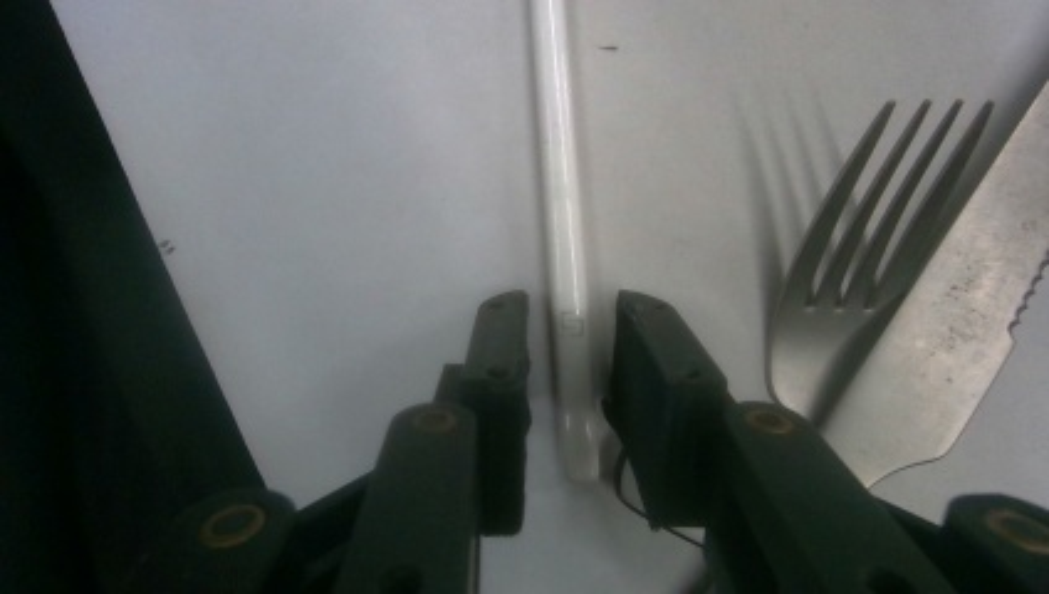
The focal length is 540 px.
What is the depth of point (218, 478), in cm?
11.2
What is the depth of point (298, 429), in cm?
11.1
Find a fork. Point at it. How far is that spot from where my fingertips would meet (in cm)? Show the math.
Where the fingertips would meet: pixel (566, 328), depth ≈ 11.2 cm
Fork: pixel (849, 278), depth ≈ 10.7 cm
Ahead = object depth - fingertip depth = 10.7 - 11.2 = -0.5 cm
Right of the fingertips ≈ 5.7 cm
Down from the fingertips ≈ -1.0 cm
Total distance = √(ahead² + right² + down²) = √((-0.5)² + 5.7² + (-1.0)²) = 5.8 cm
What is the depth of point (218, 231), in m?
0.108
